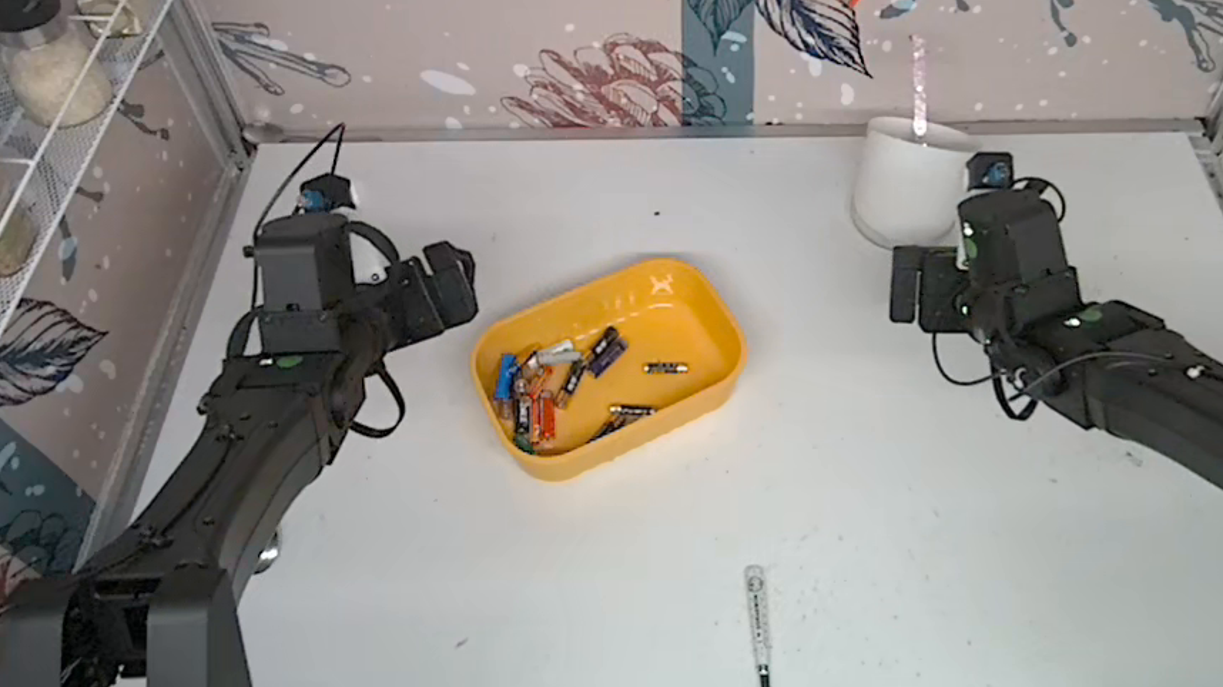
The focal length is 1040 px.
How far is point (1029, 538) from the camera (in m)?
0.912
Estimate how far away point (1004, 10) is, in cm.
118.3
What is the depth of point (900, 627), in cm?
86.3
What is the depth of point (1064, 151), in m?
1.256
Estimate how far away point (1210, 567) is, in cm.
91.0
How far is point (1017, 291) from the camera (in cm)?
70.5
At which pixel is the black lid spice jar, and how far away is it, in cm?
(59, 77), 78.2 cm
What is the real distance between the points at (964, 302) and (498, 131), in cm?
67.3
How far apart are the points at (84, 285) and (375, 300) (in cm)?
40.8
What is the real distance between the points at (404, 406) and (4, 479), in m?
0.373
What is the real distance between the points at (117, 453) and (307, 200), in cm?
43.5
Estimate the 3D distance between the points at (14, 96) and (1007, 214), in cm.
73.7
